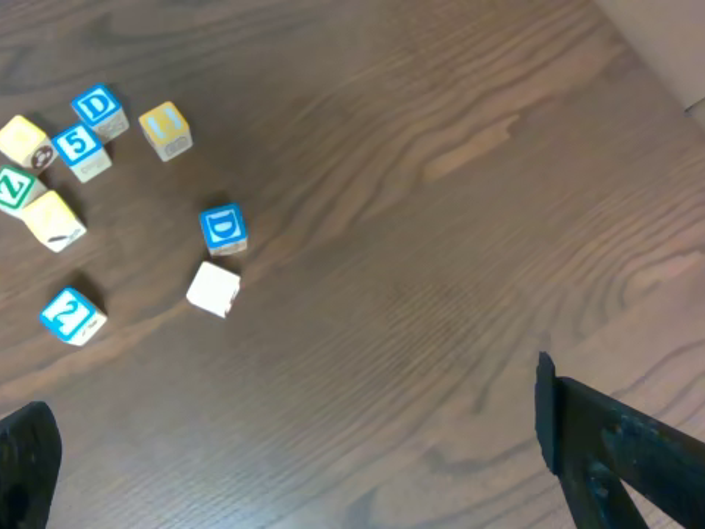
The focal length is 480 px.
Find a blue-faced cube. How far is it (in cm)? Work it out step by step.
Location: (72, 316)
Edges: (53, 301), (91, 335)
Span in the image = √((91 - 53)² + (335 - 301)²) = 51 px
True span ≈ 3.8 cm
Depth = focal length × true span / span in the image = 480 × 3.8 / 51 = 35.8 cm
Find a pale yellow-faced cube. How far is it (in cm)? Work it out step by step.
Location: (49, 218)
Edges: (35, 201), (69, 243)
Span in the image = √((69 - 35)² + (243 - 201)²) = 54 px
True span ≈ 4.0 cm
Depth = focal length × true span / span in the image = 480 × 4.0 / 54 = 35.6 cm
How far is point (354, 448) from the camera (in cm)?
36.3
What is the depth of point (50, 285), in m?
0.381
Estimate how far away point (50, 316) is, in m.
0.342
